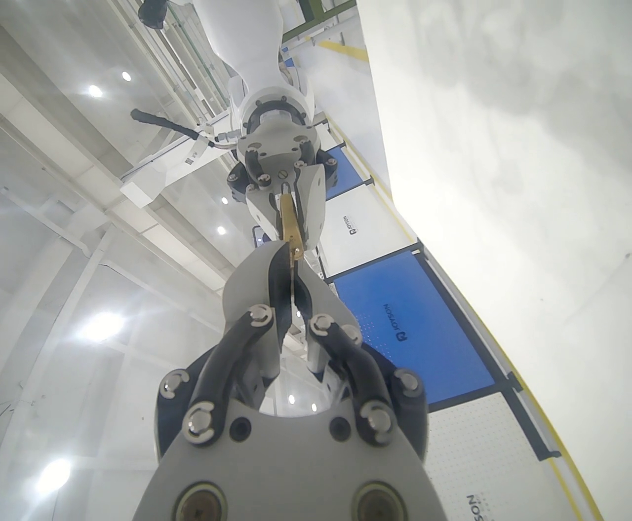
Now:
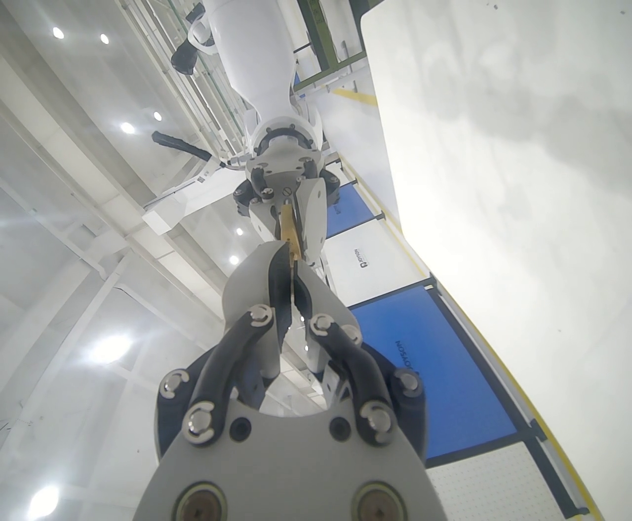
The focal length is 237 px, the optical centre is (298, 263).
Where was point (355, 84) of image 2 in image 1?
[342, 36]
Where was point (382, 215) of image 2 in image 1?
[371, 180]
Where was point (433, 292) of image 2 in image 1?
[420, 256]
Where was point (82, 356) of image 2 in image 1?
[76, 334]
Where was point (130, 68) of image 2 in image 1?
[93, 24]
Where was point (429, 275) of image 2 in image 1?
[417, 240]
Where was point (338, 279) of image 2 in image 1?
[328, 246]
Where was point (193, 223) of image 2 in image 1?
[175, 193]
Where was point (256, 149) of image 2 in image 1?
[245, 124]
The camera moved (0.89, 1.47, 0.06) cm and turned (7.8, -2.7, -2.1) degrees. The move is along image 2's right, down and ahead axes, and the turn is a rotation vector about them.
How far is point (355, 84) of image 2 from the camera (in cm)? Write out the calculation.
In image 1: (342, 36)
Lens distortion: too large to triangulate
Estimated depth ~ 250.5 cm
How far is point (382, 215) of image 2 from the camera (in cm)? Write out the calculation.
In image 1: (371, 180)
Lens distortion: small
With the camera's turn undone = (371, 180) rotated by (-7.8, 2.7, 2.1) degrees = (383, 217)
Parallax in y = 217 - 215 = 2 px, too small to triangulate
Estimated depth ~ 357.5 cm
